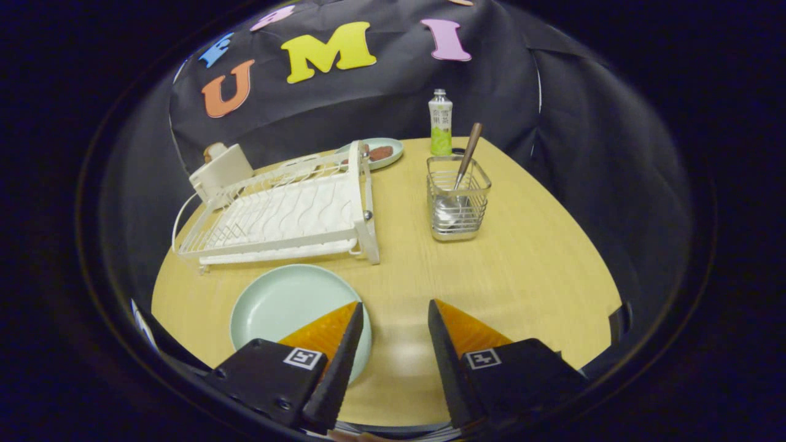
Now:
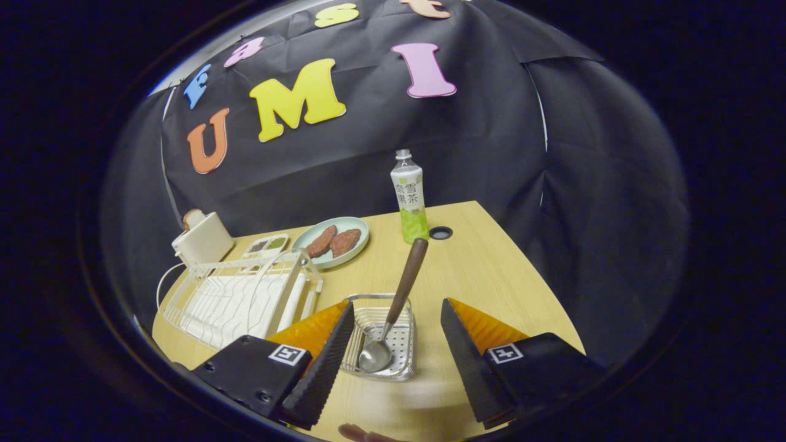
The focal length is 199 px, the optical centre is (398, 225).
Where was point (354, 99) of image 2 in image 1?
[383, 54]
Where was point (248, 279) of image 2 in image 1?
[288, 187]
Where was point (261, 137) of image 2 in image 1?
[290, 79]
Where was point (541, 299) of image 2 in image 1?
[541, 195]
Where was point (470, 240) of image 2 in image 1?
[486, 160]
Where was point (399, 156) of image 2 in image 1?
[436, 92]
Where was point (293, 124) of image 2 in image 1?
[325, 69]
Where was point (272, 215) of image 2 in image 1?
[292, 148]
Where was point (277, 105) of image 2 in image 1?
[310, 54]
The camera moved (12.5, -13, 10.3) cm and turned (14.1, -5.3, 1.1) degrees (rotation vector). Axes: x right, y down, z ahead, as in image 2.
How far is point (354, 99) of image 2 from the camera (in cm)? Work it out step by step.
In image 1: (383, 54)
Lens distortion: too large to triangulate
Depth ≈ 47.4 cm
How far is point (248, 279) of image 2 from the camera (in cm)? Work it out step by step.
In image 1: (288, 187)
Lens distortion: too large to triangulate
Depth ≈ 36.2 cm
